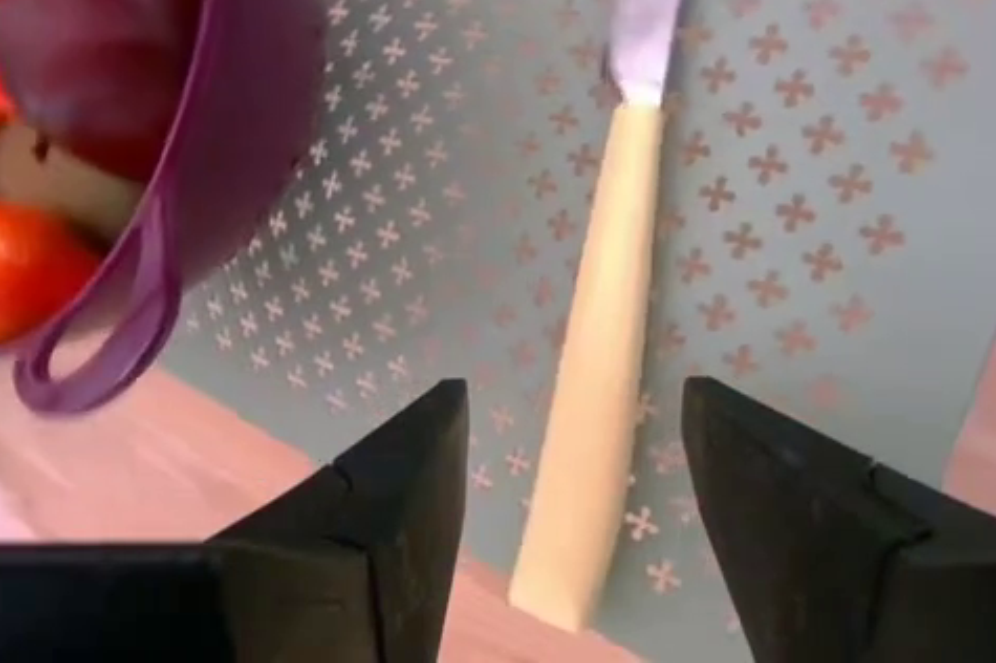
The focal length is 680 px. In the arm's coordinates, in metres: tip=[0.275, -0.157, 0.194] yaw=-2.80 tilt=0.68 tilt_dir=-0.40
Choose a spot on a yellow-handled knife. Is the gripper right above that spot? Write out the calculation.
Yellow-handled knife: at (609, 328)
Spot straight below the gripper: (653, 392)
Error right in the picture ≈ -0.008 m
Error up in the picture ≈ 0.013 m
Picture right, in the arm's axes = (cos(yaw), sin(yaw)) = (cos(-2.80), sin(-2.80)) = (-0.942, -0.335)
Picture up, in the arm's axes = (-sin(yaw), cos(yaw)) = (0.335, -0.942)
Move = error right × picture right + error up × picture up = -0.008 × (-0.942, -0.335) + 0.013 × (0.335, -0.942) = (0.012, -0.010) m
Target = tip + move = (0.275, -0.157) + (0.012, -0.010) = (0.287, -0.167) m
Distance to move = √(0.012² + (-0.010)²) = 0.016 m
Lined up (within 0.02 m)? 0.016 < 0.02, so yes
